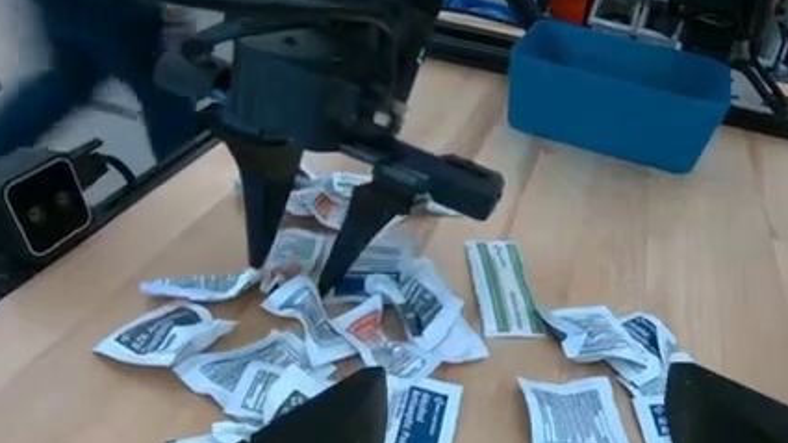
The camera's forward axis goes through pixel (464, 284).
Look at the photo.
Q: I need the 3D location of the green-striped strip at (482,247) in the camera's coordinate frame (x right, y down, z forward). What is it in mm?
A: (10, -23, 388)
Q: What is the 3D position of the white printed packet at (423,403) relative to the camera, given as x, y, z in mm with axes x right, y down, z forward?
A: (-20, 57, 285)
